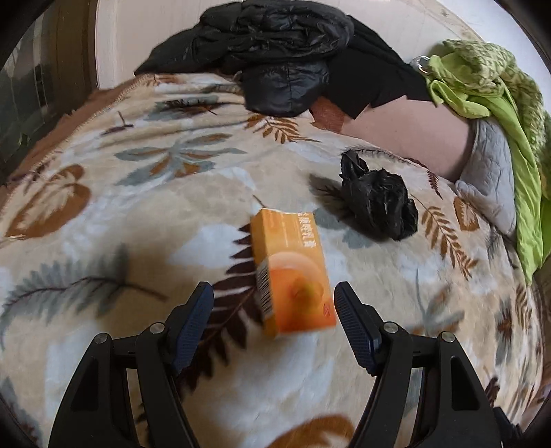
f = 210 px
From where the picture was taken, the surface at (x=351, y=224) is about 9 inches away.
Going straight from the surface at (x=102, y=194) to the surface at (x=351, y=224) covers 11 inches.
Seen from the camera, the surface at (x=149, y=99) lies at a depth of 12 inches.
